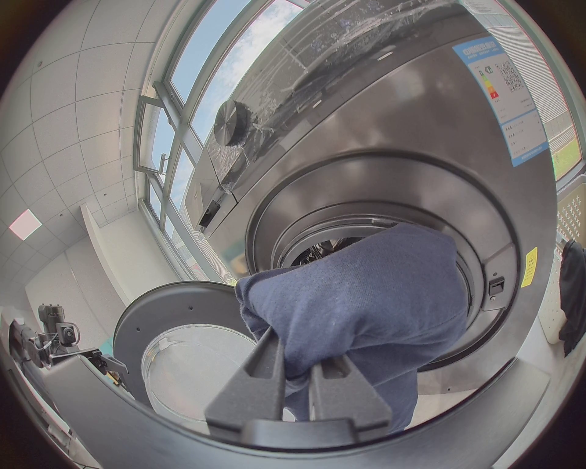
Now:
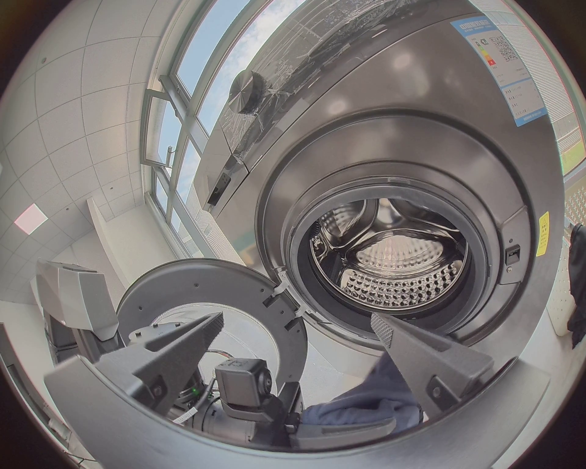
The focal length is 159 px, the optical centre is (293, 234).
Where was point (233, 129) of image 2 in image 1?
[220, 159]
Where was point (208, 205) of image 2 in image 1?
[199, 227]
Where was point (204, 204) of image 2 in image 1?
[196, 225]
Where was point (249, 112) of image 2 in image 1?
[235, 145]
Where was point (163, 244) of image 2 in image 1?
[157, 251]
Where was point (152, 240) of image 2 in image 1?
[146, 247]
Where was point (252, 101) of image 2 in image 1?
[238, 132]
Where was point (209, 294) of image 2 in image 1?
[203, 315]
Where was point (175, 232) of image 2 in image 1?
[169, 239]
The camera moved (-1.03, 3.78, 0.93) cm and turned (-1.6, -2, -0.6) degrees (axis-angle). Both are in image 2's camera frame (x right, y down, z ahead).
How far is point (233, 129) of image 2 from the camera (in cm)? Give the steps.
In image 1: (220, 159)
Lens distortion: too large to triangulate
Depth ≈ 20.1 cm
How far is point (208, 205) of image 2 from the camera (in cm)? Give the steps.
In image 1: (199, 227)
Lens distortion: too large to triangulate
Depth ≈ 34.8 cm
